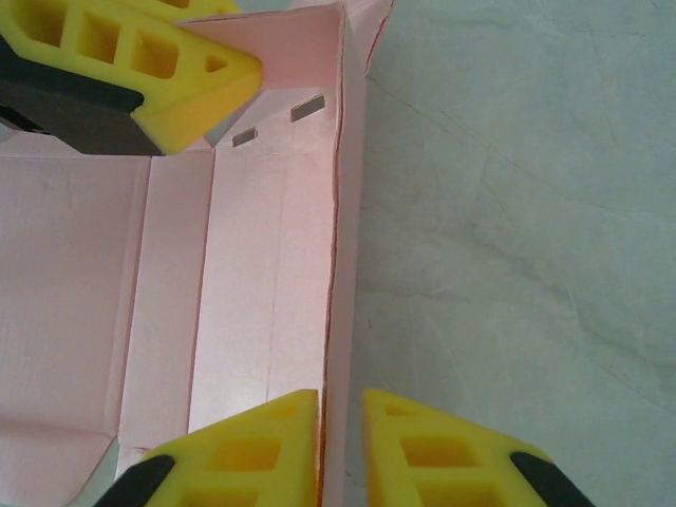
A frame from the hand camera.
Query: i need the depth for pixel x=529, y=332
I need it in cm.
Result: The camera is 18.5 cm from pixel x=529, y=332.
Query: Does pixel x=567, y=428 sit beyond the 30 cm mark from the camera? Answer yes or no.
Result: no
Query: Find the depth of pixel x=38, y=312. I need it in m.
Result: Around 0.218 m.
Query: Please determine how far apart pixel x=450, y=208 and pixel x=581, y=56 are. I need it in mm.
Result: I get 100 mm.
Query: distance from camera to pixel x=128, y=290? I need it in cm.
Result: Looks like 21.3 cm.
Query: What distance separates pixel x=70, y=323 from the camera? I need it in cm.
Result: I'd estimate 21.5 cm.
